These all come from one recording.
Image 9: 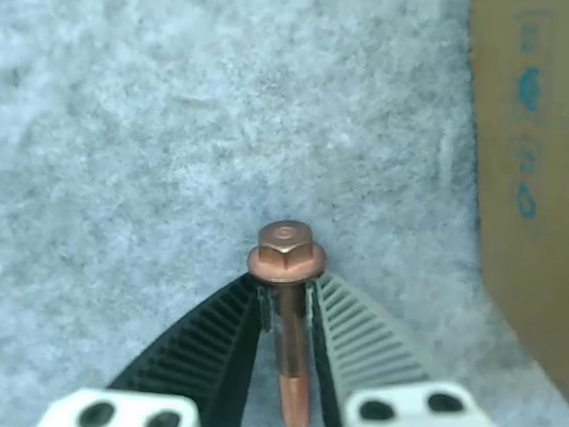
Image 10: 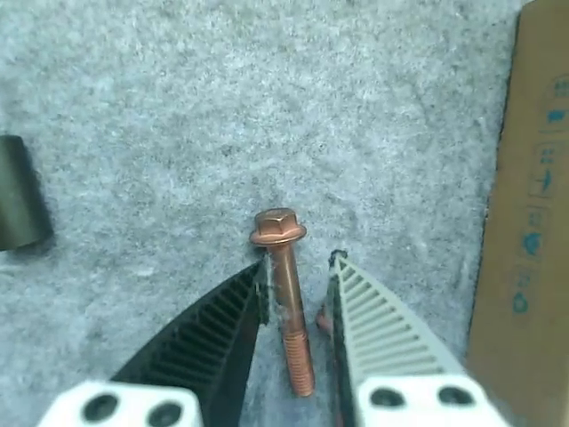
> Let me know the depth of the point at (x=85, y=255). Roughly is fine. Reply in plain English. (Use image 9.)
12 cm.
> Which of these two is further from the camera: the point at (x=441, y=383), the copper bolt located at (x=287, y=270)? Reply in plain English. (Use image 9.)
The copper bolt located at (x=287, y=270) is more distant.
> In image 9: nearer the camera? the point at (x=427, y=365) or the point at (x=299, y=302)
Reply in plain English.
Going with the point at (x=427, y=365).
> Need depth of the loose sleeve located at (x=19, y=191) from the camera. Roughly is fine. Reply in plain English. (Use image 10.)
About 12 cm from the camera.
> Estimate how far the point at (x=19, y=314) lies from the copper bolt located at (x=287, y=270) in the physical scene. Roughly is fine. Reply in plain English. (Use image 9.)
roughly 9 cm
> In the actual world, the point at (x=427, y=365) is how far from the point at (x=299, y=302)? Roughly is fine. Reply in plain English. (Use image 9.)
About 4 cm apart.
